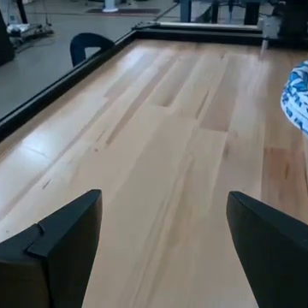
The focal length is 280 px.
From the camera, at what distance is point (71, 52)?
23.65 inches

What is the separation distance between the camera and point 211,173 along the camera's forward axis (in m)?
0.296

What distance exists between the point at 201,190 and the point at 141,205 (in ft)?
0.204

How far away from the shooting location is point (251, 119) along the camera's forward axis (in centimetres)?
38.0

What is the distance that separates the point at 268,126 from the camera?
1.197ft

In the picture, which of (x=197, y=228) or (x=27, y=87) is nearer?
(x=197, y=228)

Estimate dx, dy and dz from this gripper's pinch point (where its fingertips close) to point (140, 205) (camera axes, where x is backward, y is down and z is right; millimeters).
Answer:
(-155, 28, -19)

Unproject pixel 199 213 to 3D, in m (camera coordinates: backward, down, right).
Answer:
(-0.254, 0.054, 0.042)

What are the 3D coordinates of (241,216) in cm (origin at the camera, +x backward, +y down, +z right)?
(-9.6, 2.1, 3.0)

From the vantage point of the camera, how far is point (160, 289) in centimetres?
19.9

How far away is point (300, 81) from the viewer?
306 mm

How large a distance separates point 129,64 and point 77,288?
0.533m

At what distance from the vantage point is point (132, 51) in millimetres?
627

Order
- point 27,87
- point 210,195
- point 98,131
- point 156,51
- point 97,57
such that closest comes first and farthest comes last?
1. point 210,195
2. point 98,131
3. point 97,57
4. point 156,51
5. point 27,87

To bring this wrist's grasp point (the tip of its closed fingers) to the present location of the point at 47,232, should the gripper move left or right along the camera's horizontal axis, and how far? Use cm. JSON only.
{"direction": "left", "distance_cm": 3.3}

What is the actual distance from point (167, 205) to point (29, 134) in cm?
22.1

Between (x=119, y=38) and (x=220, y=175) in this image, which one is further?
(x=119, y=38)

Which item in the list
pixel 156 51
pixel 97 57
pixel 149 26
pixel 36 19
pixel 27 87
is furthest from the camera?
pixel 36 19

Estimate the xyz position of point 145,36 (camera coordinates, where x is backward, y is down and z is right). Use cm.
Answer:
(-70.1, -29.7, -2.1)

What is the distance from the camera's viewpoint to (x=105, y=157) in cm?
32.3

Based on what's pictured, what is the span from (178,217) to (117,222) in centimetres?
5.5

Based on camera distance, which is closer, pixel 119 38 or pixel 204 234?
pixel 204 234

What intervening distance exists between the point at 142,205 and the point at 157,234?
0.115ft

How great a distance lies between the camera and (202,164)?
30.8 centimetres

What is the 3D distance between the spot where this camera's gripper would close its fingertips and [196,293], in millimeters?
120

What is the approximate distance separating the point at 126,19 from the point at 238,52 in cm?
437.0

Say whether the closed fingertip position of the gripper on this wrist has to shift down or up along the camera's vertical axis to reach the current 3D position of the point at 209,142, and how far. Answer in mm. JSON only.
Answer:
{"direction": "up", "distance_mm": 34}
